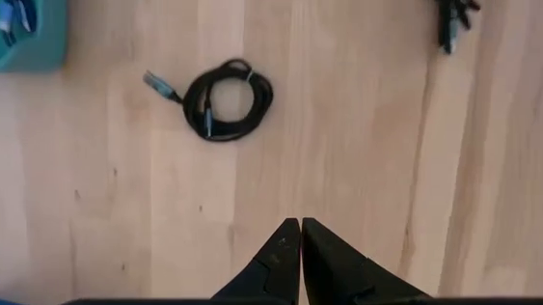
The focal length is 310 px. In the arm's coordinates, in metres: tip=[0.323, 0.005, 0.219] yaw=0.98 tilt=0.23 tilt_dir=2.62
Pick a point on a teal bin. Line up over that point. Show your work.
Teal bin: pixel (36, 54)
Where the gripper would land: (291, 169)
Offset right in the picture ~ -0.224 m
Offset up in the picture ~ 0.108 m
Picture right, in the arm's axes = (cos(yaw), sin(yaw)) = (cos(0.98), sin(0.98)) = (0.557, 0.830)
Picture up, in the arm's axes = (-sin(yaw), cos(yaw)) = (-0.830, 0.557)
Move = offset right * picture right + offset up * picture up = -0.224 * (0.557, 0.830) + 0.108 * (-0.830, 0.557) = (-0.214, -0.126) m
New position = tip + move = (0.323, 0.005) + (-0.214, -0.126) = (0.109, -0.121) m
Distance to move = sqrt((-0.214)**2 + (-0.126)**2) = 0.248 m
Already lined up (within 0.02 m)? 0.248 >= 0.02, so no
